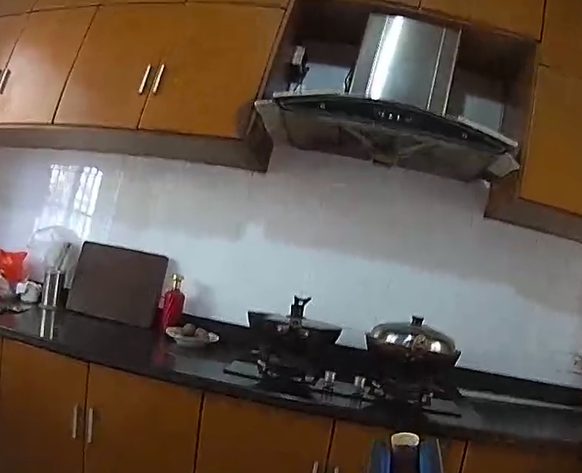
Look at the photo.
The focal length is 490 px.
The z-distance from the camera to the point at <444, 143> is 1.47 m.
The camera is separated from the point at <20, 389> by 1.34 m.
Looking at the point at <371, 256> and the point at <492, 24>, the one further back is the point at <371, 256>.
